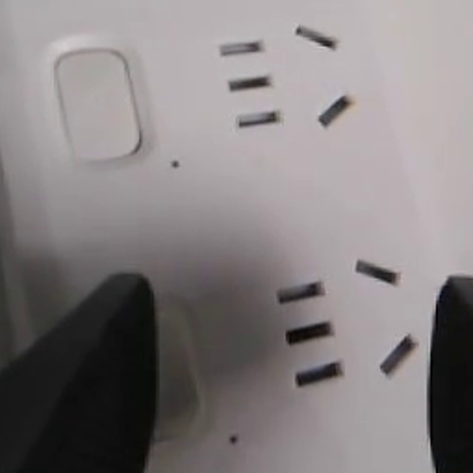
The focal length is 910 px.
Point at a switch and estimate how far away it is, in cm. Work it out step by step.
Location: (93, 82)
Endpoints: (87, 51), (108, 159)
Span in the image = sqrt((108 - 87)**2 + (159 - 51)**2) = 110 px
Actual span ~ 1.8 cm
Distance from the camera = focal length * actual span / span in the image = 910 * 1.8 / 110 = 14.9 cm
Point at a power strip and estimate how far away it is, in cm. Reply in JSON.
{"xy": [188, 132], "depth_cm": 15.1}
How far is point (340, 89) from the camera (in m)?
0.164
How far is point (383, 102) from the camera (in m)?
0.167
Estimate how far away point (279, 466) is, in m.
0.141
